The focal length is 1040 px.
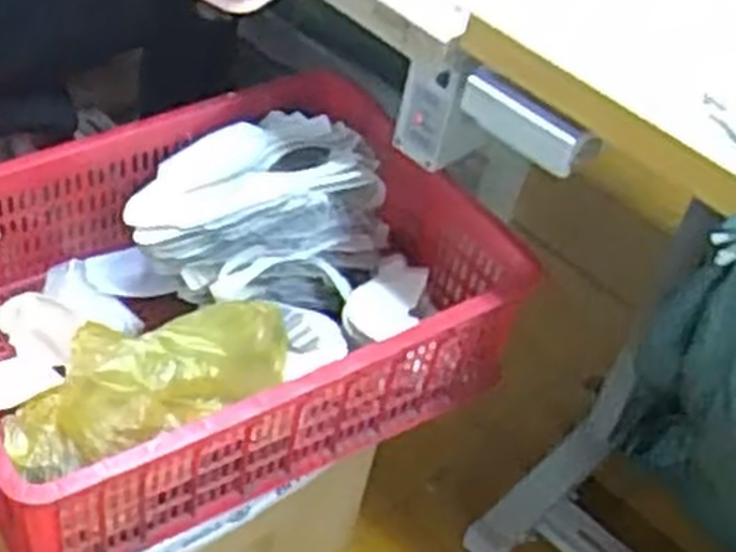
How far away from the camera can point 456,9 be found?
1.014m

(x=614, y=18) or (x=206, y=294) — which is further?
(x=206, y=294)

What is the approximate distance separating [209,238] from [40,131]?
31.2 centimetres

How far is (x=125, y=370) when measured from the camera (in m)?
0.930

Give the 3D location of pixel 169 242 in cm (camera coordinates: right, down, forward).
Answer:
(-21.5, -3.6, 111.2)

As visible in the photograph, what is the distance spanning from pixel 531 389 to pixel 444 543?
0.294 metres

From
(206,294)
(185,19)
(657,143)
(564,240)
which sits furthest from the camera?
(564,240)

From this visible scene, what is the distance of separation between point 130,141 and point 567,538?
76.7 cm

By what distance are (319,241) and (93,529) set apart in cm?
40.9

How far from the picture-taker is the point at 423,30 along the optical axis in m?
1.021

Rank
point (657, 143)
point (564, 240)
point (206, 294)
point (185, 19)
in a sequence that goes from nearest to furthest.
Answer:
point (657, 143) < point (206, 294) < point (185, 19) < point (564, 240)

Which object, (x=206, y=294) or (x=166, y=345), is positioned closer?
(x=166, y=345)

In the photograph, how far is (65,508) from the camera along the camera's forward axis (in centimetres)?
90.3

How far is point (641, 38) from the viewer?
3.176ft

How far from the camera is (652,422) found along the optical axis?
1532 mm

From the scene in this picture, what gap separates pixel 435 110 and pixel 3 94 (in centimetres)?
52.7

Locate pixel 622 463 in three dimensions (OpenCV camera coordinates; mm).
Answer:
(356, 270, 1569)

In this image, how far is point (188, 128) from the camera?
1228mm

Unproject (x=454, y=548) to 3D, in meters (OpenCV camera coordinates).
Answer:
(0.117, 0.383, 1.491)

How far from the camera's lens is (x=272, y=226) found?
1124mm

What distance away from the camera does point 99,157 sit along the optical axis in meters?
1.165

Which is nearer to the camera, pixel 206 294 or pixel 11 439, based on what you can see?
pixel 11 439

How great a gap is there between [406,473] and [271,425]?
0.566 m
